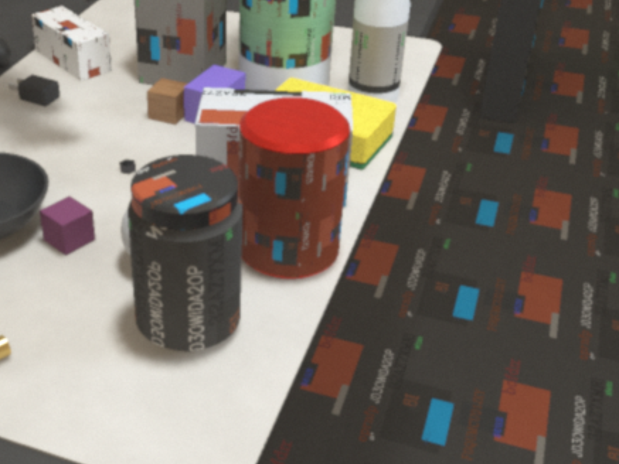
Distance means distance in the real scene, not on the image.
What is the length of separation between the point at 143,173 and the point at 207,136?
0.491 feet

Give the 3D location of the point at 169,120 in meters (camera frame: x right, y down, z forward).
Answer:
(-0.127, -0.101, 0.820)

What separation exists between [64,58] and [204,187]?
42.6 cm

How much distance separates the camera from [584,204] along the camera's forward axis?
2349 millimetres

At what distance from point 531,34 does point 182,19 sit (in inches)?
72.75

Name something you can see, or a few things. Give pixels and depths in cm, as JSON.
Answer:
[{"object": "plug", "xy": [37, 89], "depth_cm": 82.8}, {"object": "can", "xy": [292, 186], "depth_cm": 60.0}]

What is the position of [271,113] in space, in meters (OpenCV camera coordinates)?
(-0.026, -0.080, 0.618)

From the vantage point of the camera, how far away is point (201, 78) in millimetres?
822

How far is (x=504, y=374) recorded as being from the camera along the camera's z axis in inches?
72.57

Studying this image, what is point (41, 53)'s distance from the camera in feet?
3.040

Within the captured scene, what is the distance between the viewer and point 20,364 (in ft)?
1.850

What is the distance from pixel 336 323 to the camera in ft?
6.338

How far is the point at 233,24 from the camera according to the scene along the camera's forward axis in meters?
1.011

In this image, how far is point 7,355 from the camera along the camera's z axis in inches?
22.20

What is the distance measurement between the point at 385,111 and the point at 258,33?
0.137m
